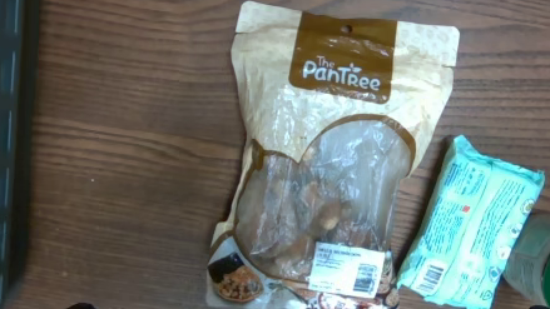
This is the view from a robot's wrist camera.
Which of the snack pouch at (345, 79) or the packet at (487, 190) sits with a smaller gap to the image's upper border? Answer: the snack pouch
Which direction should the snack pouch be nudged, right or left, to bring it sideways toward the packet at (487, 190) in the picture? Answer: right
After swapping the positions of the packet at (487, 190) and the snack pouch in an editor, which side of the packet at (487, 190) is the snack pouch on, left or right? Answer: right
